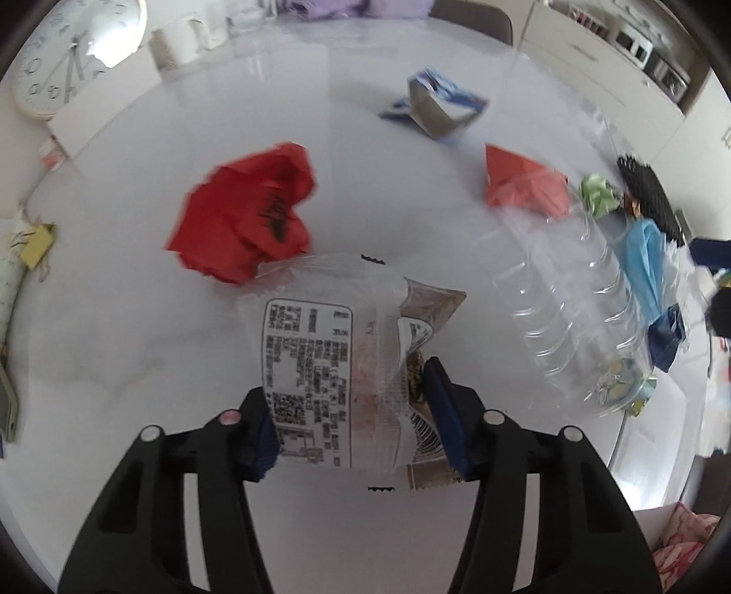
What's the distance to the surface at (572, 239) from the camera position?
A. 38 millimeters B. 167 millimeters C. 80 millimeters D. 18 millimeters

B

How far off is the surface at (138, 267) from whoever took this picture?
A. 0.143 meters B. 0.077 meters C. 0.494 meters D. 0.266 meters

A

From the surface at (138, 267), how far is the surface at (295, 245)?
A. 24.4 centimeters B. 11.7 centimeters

B

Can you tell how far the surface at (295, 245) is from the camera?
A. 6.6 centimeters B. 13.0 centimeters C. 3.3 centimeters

B

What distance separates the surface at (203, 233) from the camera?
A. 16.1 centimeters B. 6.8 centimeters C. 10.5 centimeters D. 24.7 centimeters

C

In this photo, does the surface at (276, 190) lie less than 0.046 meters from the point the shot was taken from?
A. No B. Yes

A

